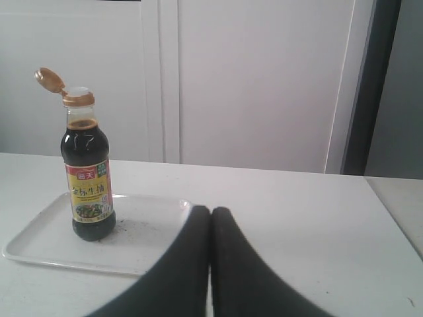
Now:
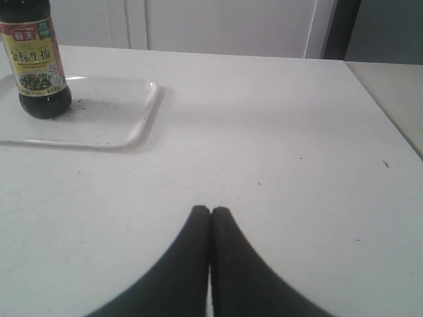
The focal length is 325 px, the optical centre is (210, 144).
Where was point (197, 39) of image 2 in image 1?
[224, 143]
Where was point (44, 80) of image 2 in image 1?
[96, 209]
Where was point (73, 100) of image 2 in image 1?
[117, 221]
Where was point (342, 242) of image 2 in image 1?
out of view
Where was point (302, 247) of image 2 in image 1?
out of view
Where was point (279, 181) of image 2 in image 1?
out of view
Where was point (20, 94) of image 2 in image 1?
[74, 219]
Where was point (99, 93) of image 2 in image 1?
[139, 212]
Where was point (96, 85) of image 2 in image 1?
[137, 204]
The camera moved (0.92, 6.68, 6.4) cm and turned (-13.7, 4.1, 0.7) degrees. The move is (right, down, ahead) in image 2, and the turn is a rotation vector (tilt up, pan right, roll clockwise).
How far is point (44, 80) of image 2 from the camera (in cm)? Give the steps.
Match in image 1: (96, 209)
Lens distortion: small
Corrected for the turn = (96, 209) rotated by (13.7, -4.1, -0.7) degrees = (72, 133)
Shift in y = 133 - 80 = 53 px
Pixels from centre = 133 - 144 = -11 px
Depth = (focal length * move down - pixels from centre * move ahead) / shift = (325 * 6.68 - (-11) * 6.4) / 53 = (2171 - (-70.4)) / 53 = 2241.4 / 53 = 42.3 cm
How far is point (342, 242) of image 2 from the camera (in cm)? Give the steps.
Match in image 1: out of view, so can't triangulate
Depth ~ 31.1 cm
